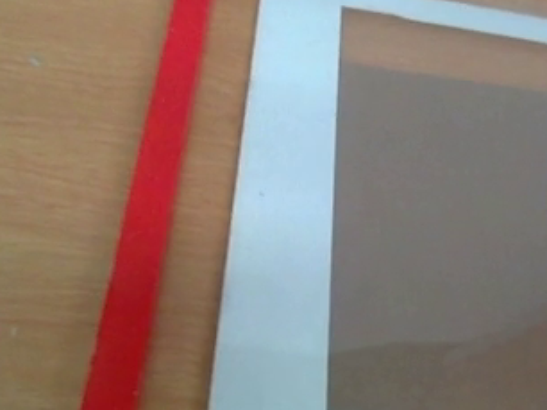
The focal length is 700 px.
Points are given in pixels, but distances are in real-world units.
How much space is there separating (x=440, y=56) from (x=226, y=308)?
0.21 meters

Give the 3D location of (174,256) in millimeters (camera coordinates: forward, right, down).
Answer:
(335, -46, 24)

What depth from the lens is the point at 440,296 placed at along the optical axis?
33.7 cm

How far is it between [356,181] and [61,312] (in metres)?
0.16

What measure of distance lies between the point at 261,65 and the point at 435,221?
0.438 ft

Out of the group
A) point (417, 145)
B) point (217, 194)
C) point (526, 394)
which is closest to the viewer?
point (526, 394)

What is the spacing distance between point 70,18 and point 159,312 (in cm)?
18.6

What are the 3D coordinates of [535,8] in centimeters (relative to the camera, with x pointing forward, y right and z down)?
(46.5, 18.0, -13.5)

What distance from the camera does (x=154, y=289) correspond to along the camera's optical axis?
1.025 feet

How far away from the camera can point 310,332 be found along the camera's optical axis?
32.1 cm

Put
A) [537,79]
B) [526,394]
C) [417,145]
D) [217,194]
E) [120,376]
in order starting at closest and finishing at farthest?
[120,376]
[526,394]
[217,194]
[417,145]
[537,79]

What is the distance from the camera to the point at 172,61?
1.256 ft

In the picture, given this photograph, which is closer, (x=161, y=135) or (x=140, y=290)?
(x=140, y=290)

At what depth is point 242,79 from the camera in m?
0.40

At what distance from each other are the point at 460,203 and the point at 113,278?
181 millimetres

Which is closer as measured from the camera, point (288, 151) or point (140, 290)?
point (140, 290)

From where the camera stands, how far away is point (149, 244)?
32.3cm

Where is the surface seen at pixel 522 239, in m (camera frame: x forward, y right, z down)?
(0.360, 0.133, 0.018)

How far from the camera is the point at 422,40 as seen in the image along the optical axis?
0.43 metres

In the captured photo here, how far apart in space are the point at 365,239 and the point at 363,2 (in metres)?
0.17

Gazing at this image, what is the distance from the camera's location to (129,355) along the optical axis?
295mm

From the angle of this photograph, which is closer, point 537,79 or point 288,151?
point 288,151

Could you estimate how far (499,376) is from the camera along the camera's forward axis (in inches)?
12.54
